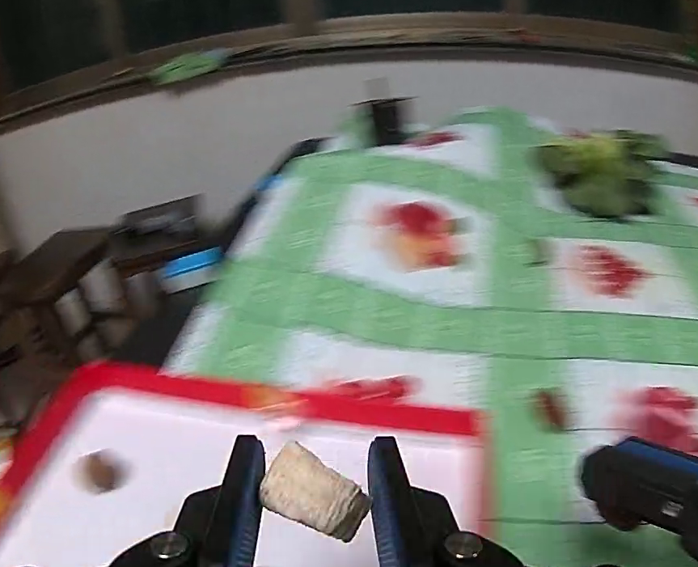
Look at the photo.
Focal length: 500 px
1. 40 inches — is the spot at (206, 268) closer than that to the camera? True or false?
true
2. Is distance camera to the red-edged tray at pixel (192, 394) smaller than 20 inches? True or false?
true
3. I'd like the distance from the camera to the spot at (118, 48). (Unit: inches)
Along the camera's viewing axis, the spot at (118, 48) is 55.4 inches out.
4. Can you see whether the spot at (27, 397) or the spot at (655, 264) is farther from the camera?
In terms of distance to the camera, between the spot at (27, 397) and the spot at (655, 264) the larger belongs to the spot at (27, 397).
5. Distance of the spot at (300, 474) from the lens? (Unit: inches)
The distance from the camera to the spot at (300, 474) is 4.0 inches.
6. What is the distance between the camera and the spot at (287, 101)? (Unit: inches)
The camera sees the spot at (287, 101) at a depth of 54.5 inches.
